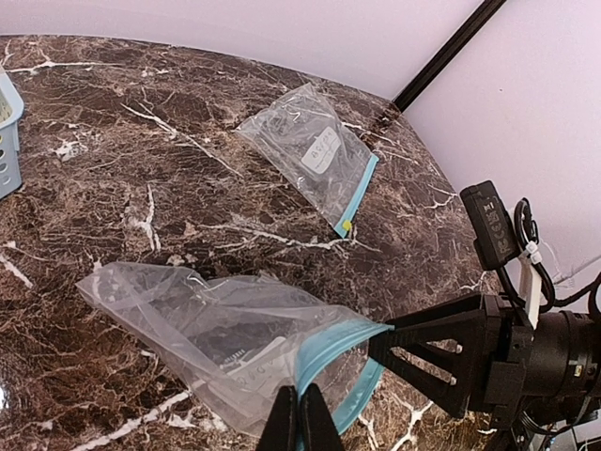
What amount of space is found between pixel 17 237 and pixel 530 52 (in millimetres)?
919

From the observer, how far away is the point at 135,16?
389 mm

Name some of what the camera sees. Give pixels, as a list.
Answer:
- teal zipper [328, 343]

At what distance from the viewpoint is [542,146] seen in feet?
1.75

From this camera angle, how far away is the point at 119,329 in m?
0.21

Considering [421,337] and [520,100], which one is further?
[520,100]

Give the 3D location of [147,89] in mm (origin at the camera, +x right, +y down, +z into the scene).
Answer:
(-181, -171, 351)

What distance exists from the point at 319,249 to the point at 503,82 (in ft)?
2.08

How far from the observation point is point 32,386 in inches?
5.86

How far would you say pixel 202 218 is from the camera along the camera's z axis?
0.30 metres

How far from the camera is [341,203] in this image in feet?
1.34

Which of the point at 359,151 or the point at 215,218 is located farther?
the point at 359,151

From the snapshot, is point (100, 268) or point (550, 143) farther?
point (550, 143)

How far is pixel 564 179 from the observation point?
49.9 cm

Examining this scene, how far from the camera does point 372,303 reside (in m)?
0.34

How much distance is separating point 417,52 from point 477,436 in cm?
79.7

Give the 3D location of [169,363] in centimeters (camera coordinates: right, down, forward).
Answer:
(-9.0, 10.0, 21.1)

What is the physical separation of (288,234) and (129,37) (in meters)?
0.42
